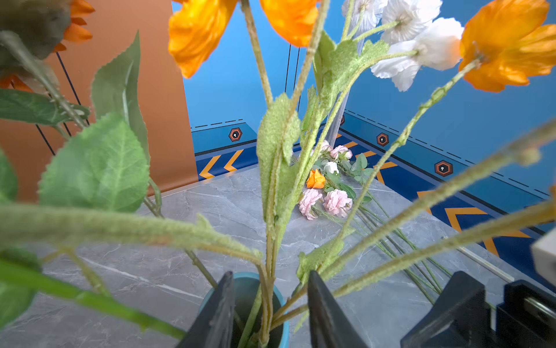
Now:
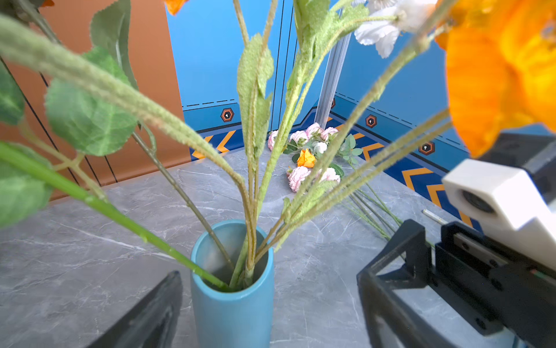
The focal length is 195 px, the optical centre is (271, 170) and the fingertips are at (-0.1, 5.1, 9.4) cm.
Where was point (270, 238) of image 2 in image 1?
[287, 309]
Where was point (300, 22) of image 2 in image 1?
[320, 67]
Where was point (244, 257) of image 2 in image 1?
[255, 320]
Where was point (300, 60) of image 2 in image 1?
[318, 105]
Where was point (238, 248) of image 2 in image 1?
[249, 301]
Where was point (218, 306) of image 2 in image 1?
out of view
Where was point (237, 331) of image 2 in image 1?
out of view
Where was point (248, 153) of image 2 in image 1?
[266, 221]
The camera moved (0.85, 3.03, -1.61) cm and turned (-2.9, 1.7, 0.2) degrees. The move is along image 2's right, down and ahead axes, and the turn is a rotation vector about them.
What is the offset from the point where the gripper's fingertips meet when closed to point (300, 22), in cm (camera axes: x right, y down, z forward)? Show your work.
Match in image 1: (320, 67)
Lens distortion: small, but non-square pixels can throw off triangulation
Depth by eye ≈ 15.1 cm
Right of the camera ≈ 2.3 cm
Down from the camera ≈ -10.7 cm
From the fingertips = (right, down, depth) - fingertips = (2.3, -10.7, 15.1) - (-0.1, 5.1, 9.4) = (2.4, -15.8, 5.7) cm
Between the fingers? no
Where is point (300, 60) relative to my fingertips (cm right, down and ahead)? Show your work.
Match in image 1: (318, 105)
Lens distortion: small, but non-square pixels can throw off triangulation
Depth by eye ≈ 16.2 cm
Right of the camera ≈ 2.4 cm
Down from the camera ≈ -8.5 cm
From the fingertips = (right, down, depth) - fingertips = (2.4, -8.5, 16.2) - (-0.1, 5.1, 9.4) = (2.5, -13.6, 6.8) cm
Between the fingers? no
